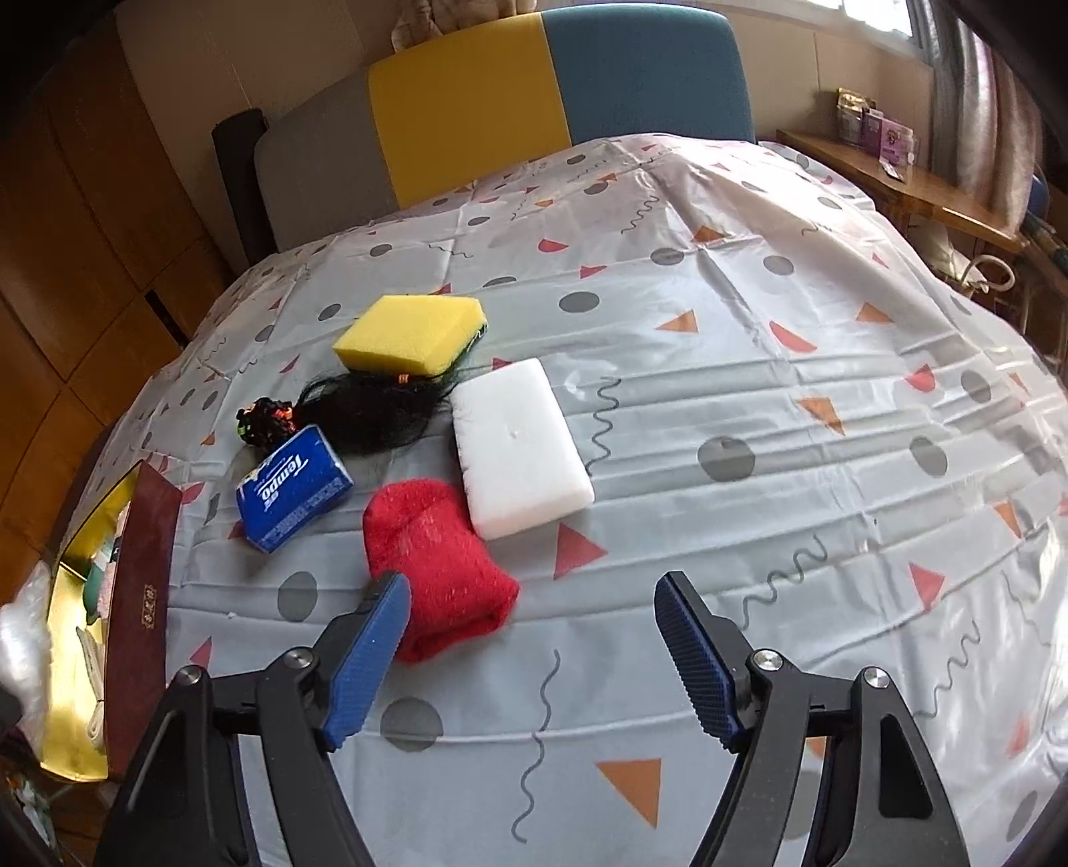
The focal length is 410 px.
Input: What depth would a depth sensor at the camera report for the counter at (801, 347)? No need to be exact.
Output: Approximately 9 inches
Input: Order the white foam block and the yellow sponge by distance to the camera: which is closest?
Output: The white foam block
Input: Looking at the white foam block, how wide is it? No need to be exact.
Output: Approximately 2 inches
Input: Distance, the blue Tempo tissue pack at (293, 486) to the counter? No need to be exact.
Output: Approximately 13 inches
